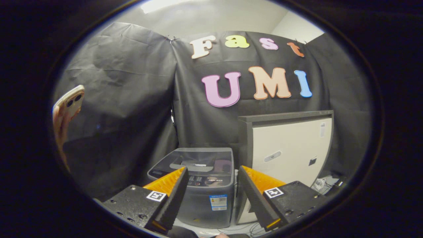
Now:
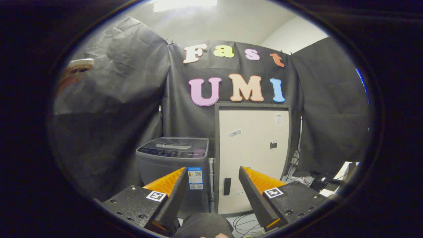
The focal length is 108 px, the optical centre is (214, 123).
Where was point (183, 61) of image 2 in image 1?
[192, 56]
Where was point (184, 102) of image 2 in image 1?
[199, 104]
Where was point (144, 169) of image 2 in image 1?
hidden
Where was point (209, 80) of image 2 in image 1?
[226, 75]
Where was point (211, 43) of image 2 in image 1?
[220, 34]
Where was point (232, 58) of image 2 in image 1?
[247, 49]
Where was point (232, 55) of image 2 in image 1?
[246, 45]
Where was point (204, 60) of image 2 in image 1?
[216, 53]
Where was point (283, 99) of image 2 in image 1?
[310, 93]
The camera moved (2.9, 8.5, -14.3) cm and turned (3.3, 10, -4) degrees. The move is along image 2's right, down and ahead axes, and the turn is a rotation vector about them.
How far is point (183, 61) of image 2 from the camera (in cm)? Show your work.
Same point in image 1: (192, 56)
Lens distortion: too large to triangulate
Depth ~ 90.1 cm
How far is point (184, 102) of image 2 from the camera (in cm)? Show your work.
Same point in image 1: (199, 104)
Lens distortion: small
Corrected for the turn = (199, 104) rotated by (-3.3, -10, 4) degrees = (181, 108)
Shift in y = 108 - 102 = 6 px, too small to triangulate
Depth ~ 94.8 cm
